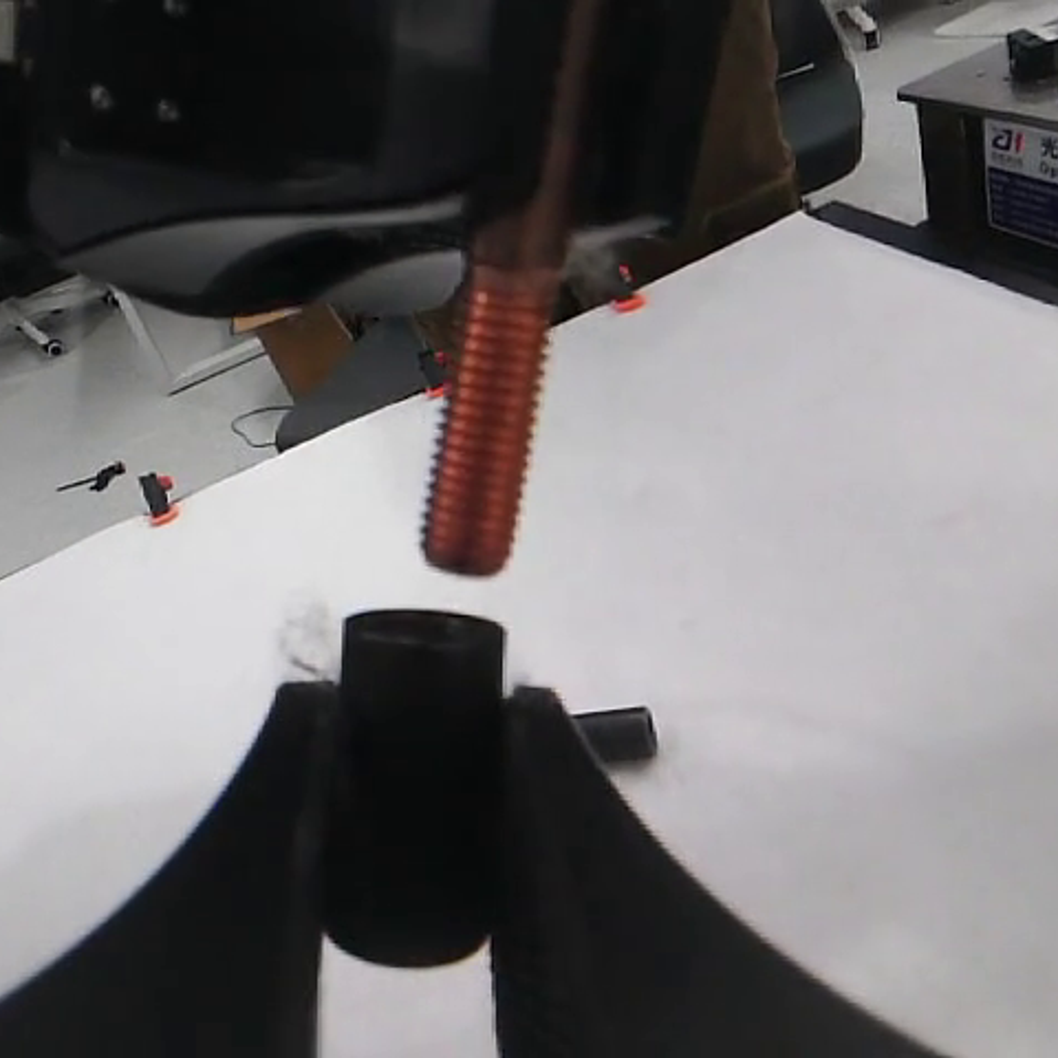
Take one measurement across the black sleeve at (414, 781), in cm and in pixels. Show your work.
Physical size ≈ 3.6 cm
Edges: (409, 968), (419, 611)
Apparent size = √((419 - 409)² + (968 - 611)²) = 357 px
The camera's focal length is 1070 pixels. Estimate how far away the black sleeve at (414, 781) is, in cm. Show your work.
Depth = focal length × physical size / apparent size = 1070 × 3.6 / 357 = 10.8 cm
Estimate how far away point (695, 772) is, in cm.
37.5
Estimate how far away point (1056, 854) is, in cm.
30.7
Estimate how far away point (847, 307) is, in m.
0.61
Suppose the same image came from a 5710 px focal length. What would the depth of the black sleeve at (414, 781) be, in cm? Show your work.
Depth = focal length × physical size / apparent size = 5710 × 3.6 / 357 = 57.6 cm
